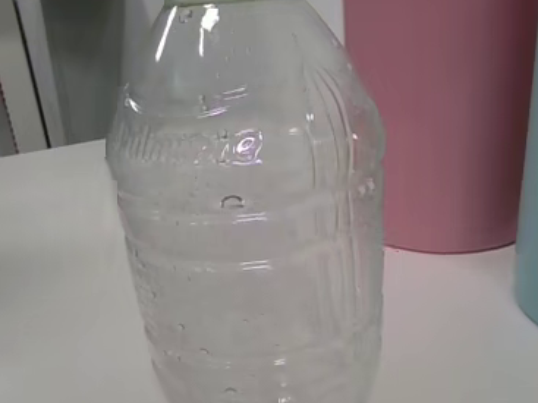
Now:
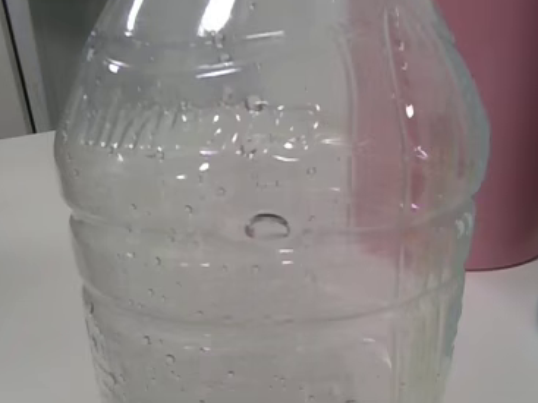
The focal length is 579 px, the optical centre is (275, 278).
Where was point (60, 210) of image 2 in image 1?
[85, 212]
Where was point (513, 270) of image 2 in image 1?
[493, 254]
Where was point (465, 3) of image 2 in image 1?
[438, 18]
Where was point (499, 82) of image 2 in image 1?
[471, 85]
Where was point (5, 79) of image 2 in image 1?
[25, 99]
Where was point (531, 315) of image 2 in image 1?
[505, 290]
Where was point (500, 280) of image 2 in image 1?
[480, 262]
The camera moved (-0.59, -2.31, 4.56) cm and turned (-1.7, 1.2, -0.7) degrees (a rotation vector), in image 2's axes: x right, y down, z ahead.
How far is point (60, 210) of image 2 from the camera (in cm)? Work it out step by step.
Same point in image 1: (85, 212)
Lens distortion: small
Corrected for the turn = (85, 212) rotated by (1.7, -1.2, 0.7) degrees = (72, 192)
Shift in y = 192 − 210 = -18 px
Pixels from centre = 192 − 278 = -86 px
Depth = (focal length × move down − pixels from centre × move ahead) / shift = (579 × (-2.31) − (-86) × 4.56) / (-18) = (-1337.49 − (-392.16)) / (-18) = -945.33 / (-18) = 52.5 cm
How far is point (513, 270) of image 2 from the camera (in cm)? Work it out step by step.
Same point in image 1: (493, 254)
Lens distortion: small
Corrected for the turn = (493, 254) rotated by (1.7, -1.2, 0.7) degrees = (480, 240)
Shift in x = 480 − 513 = -33 px
Pixels from centre = 480 − 275 = 205 px
Depth = (focal length × move right − pixels from centre × move ahead) / shift = (579 × (-0.59) − 205 × 4.56) / (-33) = (-341.61 − 934.8) / (-33) = -1276.41 / (-33) = 38.7 cm
